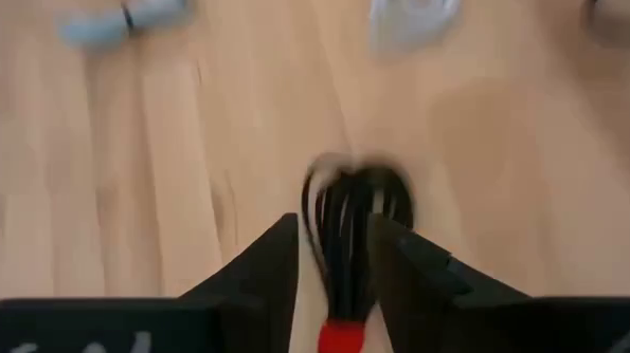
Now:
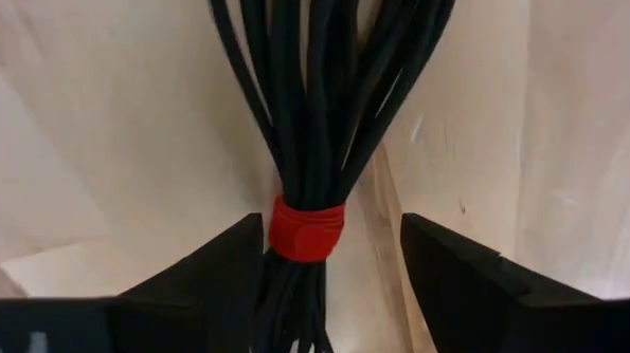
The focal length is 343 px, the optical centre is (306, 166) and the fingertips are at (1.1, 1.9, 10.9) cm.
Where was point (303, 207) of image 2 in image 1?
[338, 316]
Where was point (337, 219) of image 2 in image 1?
[359, 334]
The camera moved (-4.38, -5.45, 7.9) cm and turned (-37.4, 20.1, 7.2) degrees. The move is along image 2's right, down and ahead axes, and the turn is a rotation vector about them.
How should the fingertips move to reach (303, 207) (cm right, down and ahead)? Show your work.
Same point in image 1: (338, 316)
Lens distortion: small
With the camera's turn undone = (338, 316) rotated by (37.4, -20.1, -7.2) degrees = (217, 84)
Parallax in y = 84 − 207 = -123 px
Pixels from centre = 84 − 166 = -82 px
Depth = (focal length × move down − pixels from centre × move ahead) / parallax = (343 × (-5.45) − (-82) × 7.9) / (-123) = (-1869.35 − (-647.8)) / (-123) = -1221.55 / (-123) = 9.9 cm
Right of the camera = (x − centre x) × depth / focal length = (303 − 306) × 9.9 / 343 = -0.1 cm
Down from the camera = (y − centre y) × depth / focal length = (207 − 166) × 9.9 / 343 = 1.2 cm
Offset = (right, down, depth) − fingertips = (-0.1, 1.2, 9.9) − (1.1, 1.9, 10.9) = (-1.2, -0.7, -1.0) cm
Between the fingers? yes
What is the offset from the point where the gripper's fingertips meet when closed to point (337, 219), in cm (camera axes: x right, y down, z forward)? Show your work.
Same point in image 1: (359, 334)
Lens distortion: small
With the camera's turn undone = (359, 334) rotated by (37.4, -20.1, -7.2) degrees = (239, 96)
Parallax in y = 96 − 219 = -123 px
Pixels from centre = 96 − 166 = -70 px
Depth = (focal length × move down − pixels from centre × move ahead) / parallax = (343 × (-5.45) − (-70) × 7.9) / (-123) = (-1869.35 − (-553)) / (-123) = -1316.35 / (-123) = 10.7 cm
Right of the camera = (x − centre x) × depth / focal length = (337 − 306) × 10.7 / 343 = 1.0 cm
Down from the camera = (y − centre y) × depth / focal length = (219 − 166) × 10.7 / 343 = 1.7 cm
Offset = (right, down, depth) − fingertips = (1.0, 1.7, 10.7) − (1.1, 1.9, 10.9) = (-0.1, -0.2, -0.2) cm
Between the fingers? yes
